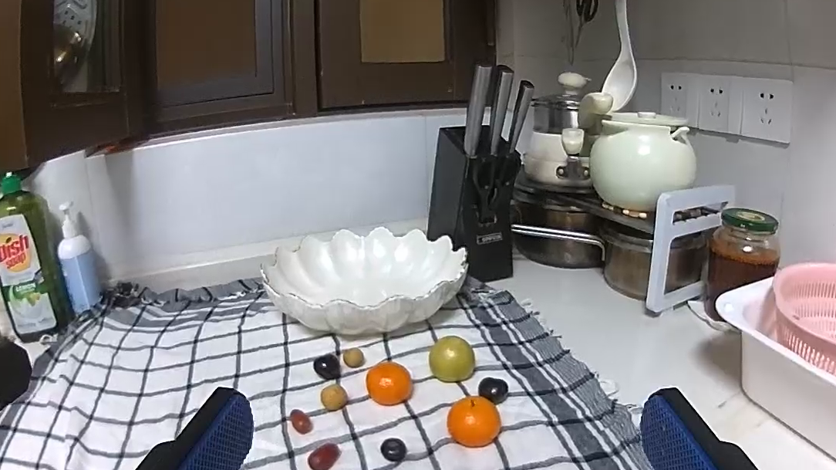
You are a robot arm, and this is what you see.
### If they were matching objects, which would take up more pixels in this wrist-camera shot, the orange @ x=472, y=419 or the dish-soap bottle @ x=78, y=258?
The orange.

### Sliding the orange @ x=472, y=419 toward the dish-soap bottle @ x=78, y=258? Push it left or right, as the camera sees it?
Left.

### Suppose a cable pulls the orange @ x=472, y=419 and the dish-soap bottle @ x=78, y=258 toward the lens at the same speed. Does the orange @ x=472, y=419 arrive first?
Yes.

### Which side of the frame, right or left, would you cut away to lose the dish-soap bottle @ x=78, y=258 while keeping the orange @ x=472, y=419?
Left.

